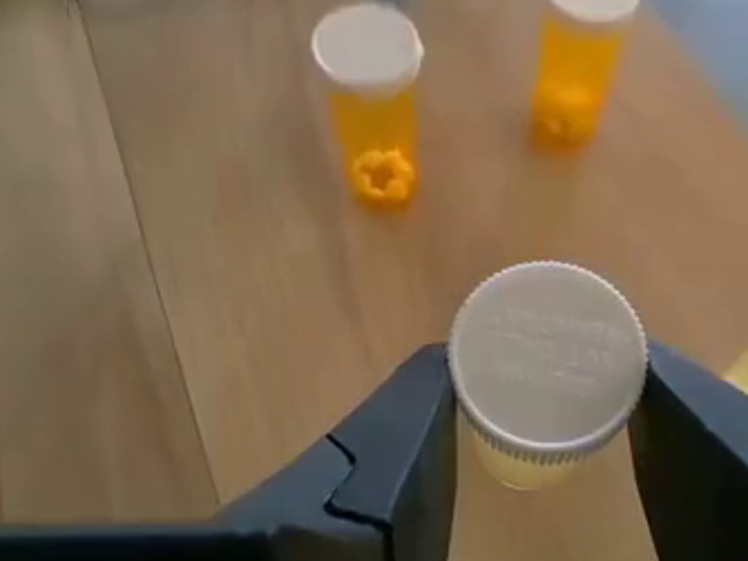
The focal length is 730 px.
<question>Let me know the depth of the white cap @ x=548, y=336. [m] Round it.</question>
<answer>~0.10 metres</answer>
